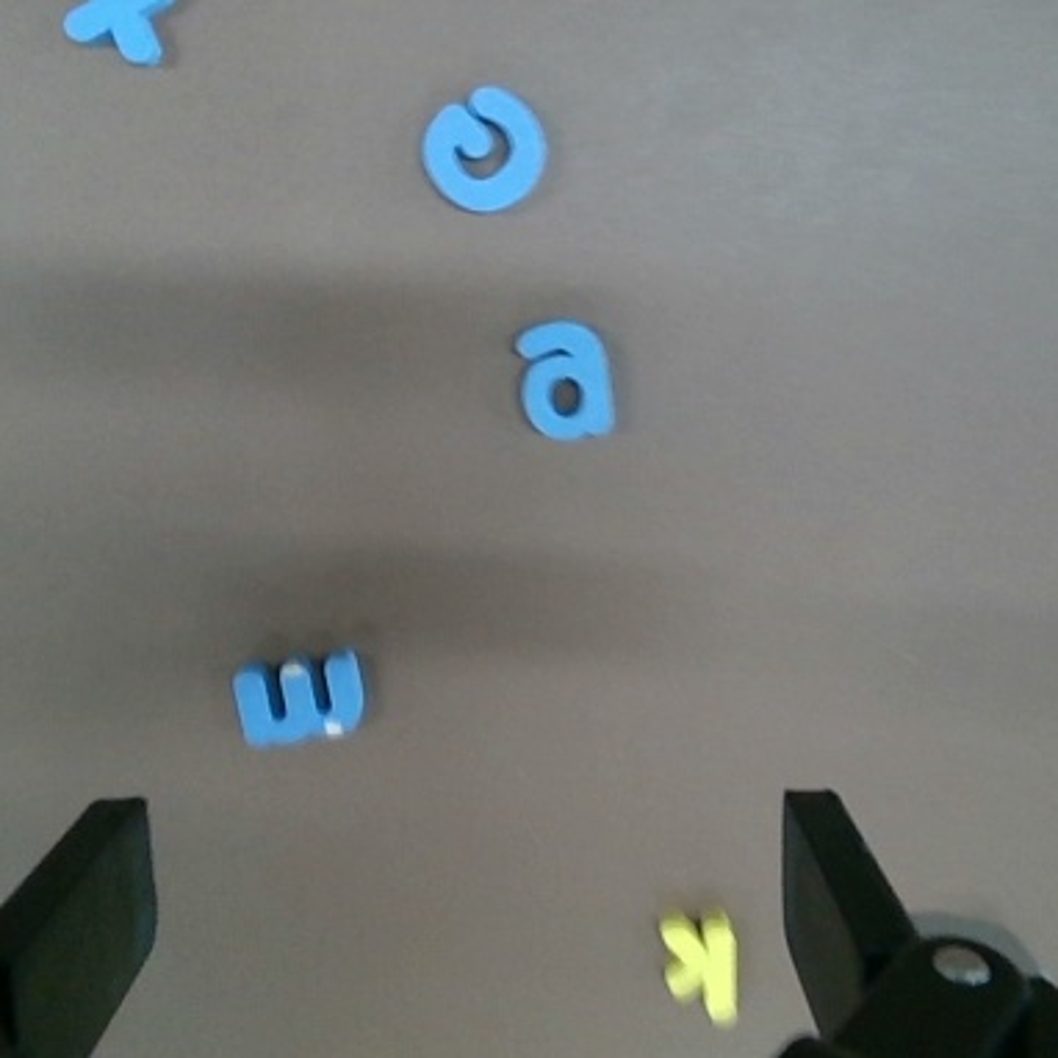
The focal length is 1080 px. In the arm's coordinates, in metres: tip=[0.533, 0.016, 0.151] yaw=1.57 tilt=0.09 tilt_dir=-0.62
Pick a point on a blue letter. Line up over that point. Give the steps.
Blue letter: at (566, 353)
Going straight down, the gripper lands at: (521, 533)
Offset right in the image ≈ 0.013 m
Offset up in the image ≈ 0.054 m
Image right, in the arm's axes = (cos(yaw), sin(yaw)) = (cos(1.57), sin(1.57)) = (0.001, 1.000)
Image up, in the arm's axes = (-sin(yaw), cos(yaw)) = (-1.000, 0.001)
Move = offset right × image right + offset up × image up = 0.013 × (0.001, 1.000) + 0.054 × (-1.000, 0.001) = (-0.054, 0.013) m
Goal = tip + move = (0.533, 0.016) + (-0.054, 0.013) = (0.479, 0.029) m
Length of the move = √((-0.054)² + 0.013²) = 0.056 m
Lined up before the move (within 0.02 m)? 0.056 ≥ 0.02, so no
